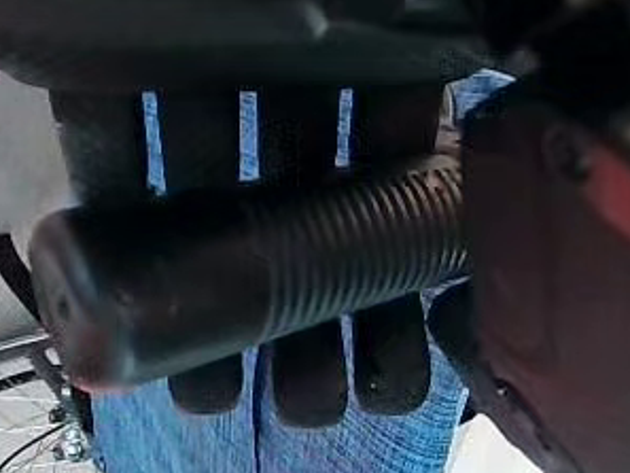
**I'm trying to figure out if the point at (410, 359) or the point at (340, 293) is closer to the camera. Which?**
The point at (340, 293)

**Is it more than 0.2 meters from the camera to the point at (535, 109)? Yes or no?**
No

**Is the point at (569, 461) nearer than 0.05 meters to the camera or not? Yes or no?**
No

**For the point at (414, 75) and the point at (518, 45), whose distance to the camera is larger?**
The point at (414, 75)

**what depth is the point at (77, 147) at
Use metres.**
0.095 meters

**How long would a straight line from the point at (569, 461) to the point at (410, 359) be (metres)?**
0.034 meters

